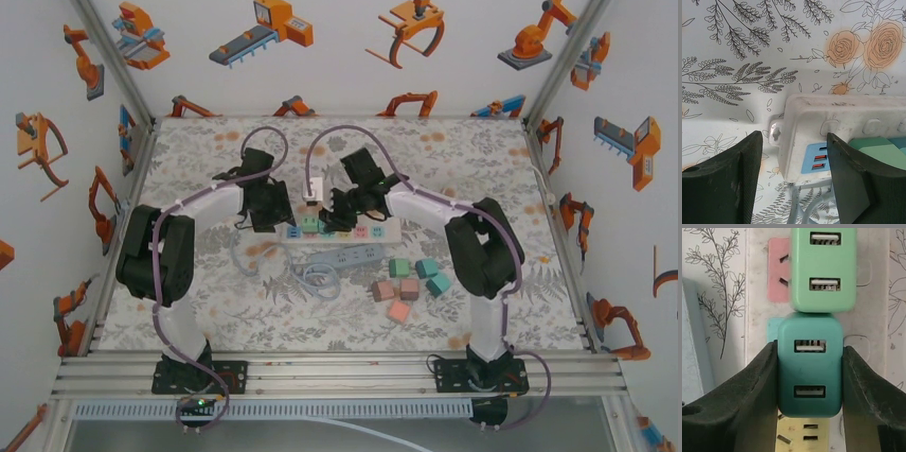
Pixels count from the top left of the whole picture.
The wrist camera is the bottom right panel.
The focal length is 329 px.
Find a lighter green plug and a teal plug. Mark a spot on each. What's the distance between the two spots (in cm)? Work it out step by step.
Lighter green plug: pixel (823, 262), depth ~ 13.1 cm
Teal plug: pixel (810, 369), depth ~ 13.0 cm
Difference across the image ~ 4.3 cm
Depth difference = 13.1 - 13.0 = 0.1 cm
Straight-line distance = sqrt(difference across the image**2 + depth difference**2) = sqrt(4.3**2 + 0.1**2) = 4.3 cm
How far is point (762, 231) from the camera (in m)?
0.17
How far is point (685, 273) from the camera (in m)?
0.20
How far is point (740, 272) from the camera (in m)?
0.20
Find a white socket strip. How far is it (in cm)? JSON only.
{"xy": [868, 277], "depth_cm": 17.8}
